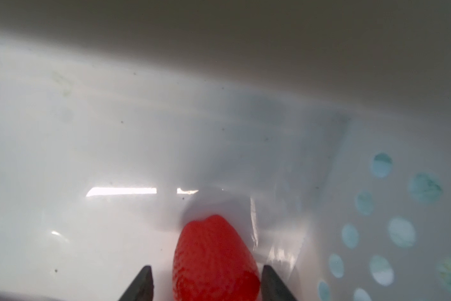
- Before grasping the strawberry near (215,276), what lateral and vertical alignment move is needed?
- 0.6 cm right / 1.1 cm up
